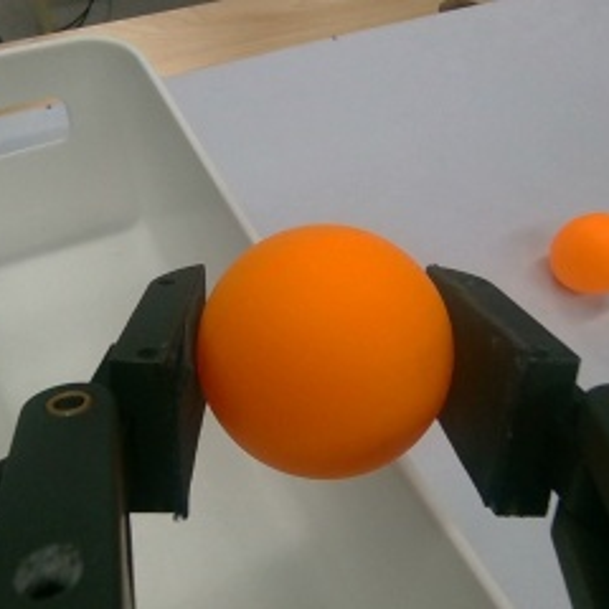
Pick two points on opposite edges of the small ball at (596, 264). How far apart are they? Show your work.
True size: about 3.9 cm
Endpoints: (596, 214), (596, 295)
Size in pixels = 295 - 214 = 81 px
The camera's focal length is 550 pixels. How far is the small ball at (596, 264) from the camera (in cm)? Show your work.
Depth = focal length * true size / size in pixels = 550 * 3.9 / 81 = 26.5 cm
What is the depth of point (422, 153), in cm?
33.0
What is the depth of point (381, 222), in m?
0.298
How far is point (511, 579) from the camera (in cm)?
20.8
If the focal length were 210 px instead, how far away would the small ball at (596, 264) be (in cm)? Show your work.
Depth = focal length * true size / size in pixels = 210 * 3.9 / 81 = 10.1 cm
